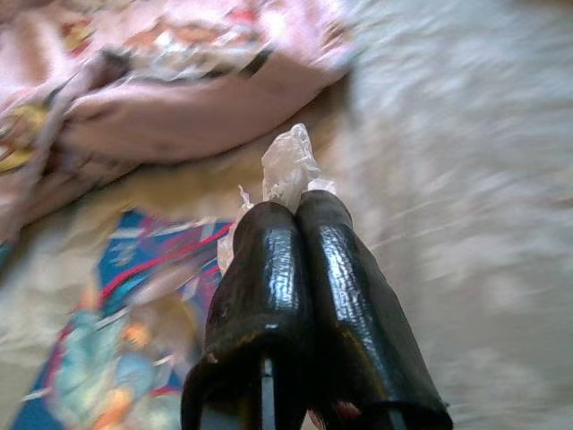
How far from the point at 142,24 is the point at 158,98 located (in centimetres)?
30.0

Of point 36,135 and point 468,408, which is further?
point 36,135

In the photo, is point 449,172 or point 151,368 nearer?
point 151,368

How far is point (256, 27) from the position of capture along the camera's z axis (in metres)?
0.47

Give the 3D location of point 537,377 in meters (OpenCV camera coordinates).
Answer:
(0.140, 0.091, 0.201)

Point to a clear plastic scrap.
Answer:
(288, 166)

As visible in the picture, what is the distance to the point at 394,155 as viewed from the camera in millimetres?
324

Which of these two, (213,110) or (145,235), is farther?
(213,110)

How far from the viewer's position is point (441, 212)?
279 millimetres

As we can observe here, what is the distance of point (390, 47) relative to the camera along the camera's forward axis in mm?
450

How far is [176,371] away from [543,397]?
0.661 ft

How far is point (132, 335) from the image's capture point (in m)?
0.22

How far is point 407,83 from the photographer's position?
0.40m

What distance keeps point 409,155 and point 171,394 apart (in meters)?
0.26

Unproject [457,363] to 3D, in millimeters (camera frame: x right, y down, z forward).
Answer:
(100, 87, 209)

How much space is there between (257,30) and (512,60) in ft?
1.00

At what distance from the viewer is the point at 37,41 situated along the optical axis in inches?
19.26

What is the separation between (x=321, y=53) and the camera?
0.35m
